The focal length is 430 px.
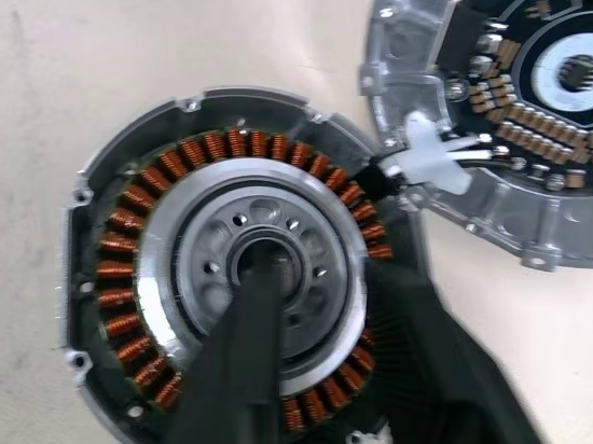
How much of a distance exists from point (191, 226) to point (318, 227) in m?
0.033

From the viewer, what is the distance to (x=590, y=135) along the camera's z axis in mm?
97

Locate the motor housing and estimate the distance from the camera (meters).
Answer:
(128, 236), 0.096 meters

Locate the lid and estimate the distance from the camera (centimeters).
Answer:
[506, 106], 10.3 centimeters

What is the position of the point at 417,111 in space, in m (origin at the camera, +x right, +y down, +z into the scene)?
(0.030, -0.028, 0.110)

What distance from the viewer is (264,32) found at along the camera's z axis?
6.02 inches

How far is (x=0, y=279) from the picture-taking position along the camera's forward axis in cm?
10.2

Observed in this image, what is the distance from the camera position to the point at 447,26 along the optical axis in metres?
0.099

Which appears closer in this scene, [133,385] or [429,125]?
[133,385]

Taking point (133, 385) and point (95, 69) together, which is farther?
point (95, 69)

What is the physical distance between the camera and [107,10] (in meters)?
0.131

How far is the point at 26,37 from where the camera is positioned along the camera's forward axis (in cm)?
11.9

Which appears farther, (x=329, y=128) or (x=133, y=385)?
(x=329, y=128)

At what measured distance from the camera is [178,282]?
0.314 feet

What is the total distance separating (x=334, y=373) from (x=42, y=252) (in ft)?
0.262

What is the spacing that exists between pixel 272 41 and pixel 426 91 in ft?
0.226

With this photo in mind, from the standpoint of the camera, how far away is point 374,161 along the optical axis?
0.402 ft

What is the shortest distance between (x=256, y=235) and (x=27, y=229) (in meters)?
0.059

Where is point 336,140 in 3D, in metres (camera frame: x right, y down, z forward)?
(0.011, -0.023, 0.122)
